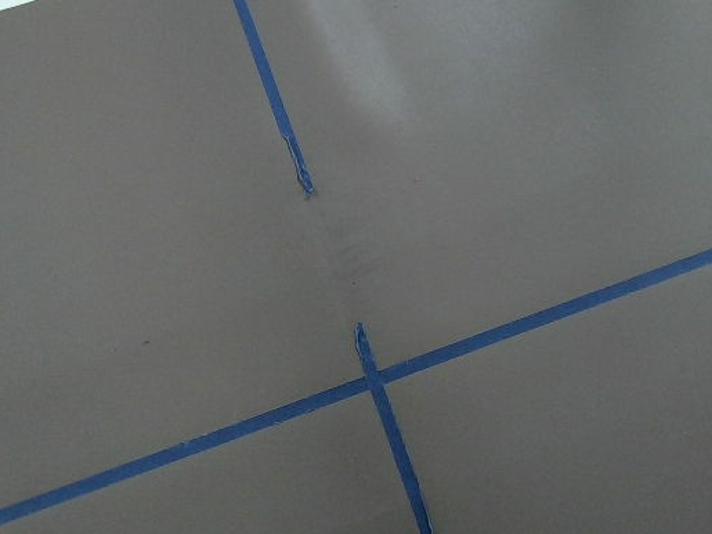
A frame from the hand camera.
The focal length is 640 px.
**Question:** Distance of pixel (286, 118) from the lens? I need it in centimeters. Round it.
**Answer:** about 52 cm

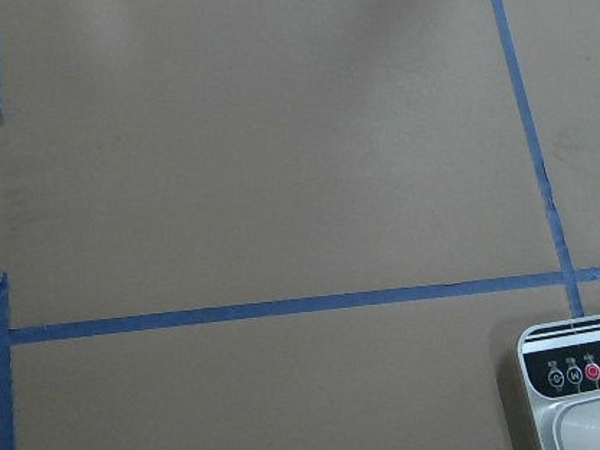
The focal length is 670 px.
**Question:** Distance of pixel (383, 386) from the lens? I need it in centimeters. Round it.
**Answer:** about 45 cm

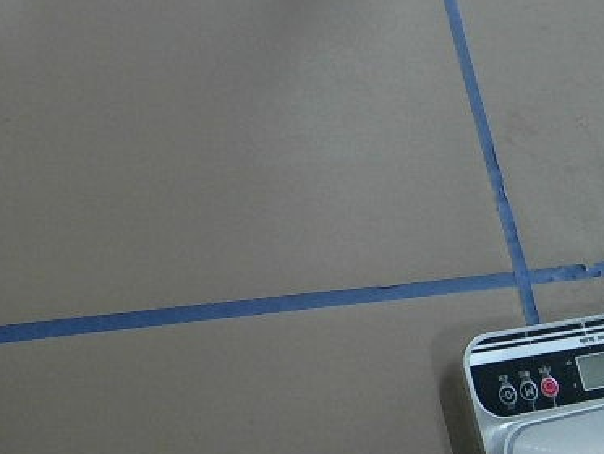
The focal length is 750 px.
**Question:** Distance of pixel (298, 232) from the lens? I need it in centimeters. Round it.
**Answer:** about 48 cm

